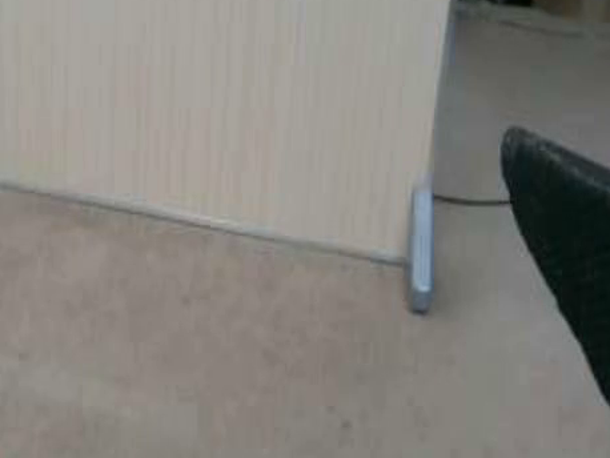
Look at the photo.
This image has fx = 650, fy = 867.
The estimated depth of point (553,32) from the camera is 303.5 centimetres.
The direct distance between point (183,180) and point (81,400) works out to 43.8 centimetres.
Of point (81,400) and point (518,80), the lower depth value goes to point (81,400).
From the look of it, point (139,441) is 72.7 centimetres from the camera.
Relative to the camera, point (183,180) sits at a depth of 113.9 centimetres.
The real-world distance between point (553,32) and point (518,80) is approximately 90.3 centimetres.
